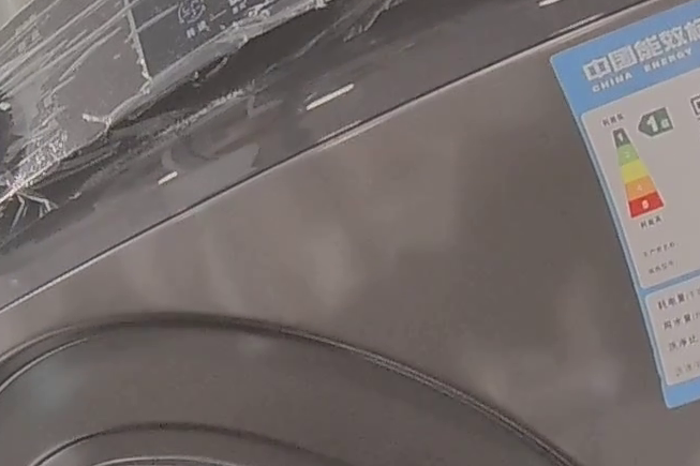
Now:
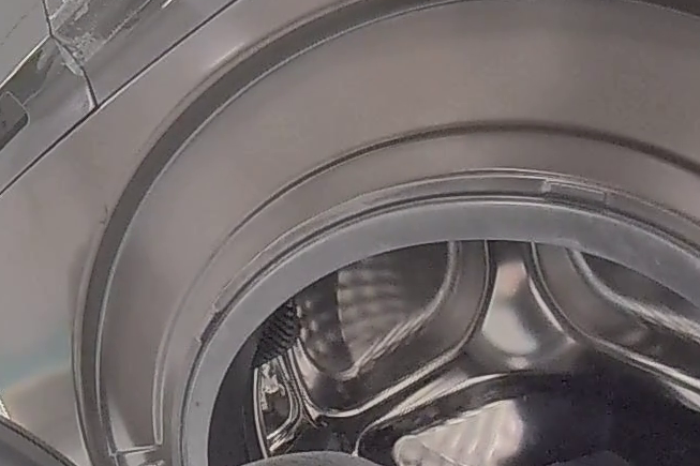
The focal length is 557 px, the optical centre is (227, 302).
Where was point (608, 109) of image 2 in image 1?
[307, 434]
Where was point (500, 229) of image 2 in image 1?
out of view
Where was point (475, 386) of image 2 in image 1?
out of view
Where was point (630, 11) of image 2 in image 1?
[325, 359]
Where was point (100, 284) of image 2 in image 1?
out of view
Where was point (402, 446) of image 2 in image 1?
out of view
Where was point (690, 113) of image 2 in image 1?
[377, 446]
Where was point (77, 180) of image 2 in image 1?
out of view
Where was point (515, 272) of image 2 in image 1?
hidden
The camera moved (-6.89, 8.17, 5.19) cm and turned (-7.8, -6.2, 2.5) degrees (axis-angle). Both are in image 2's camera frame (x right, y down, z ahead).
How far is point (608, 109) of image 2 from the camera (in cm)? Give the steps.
In image 1: (307, 434)
Lens distortion: too large to triangulate
Depth ≈ 15.2 cm
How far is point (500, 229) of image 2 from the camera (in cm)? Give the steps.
In image 1: out of view, so can't triangulate
Depth ≈ 17.8 cm
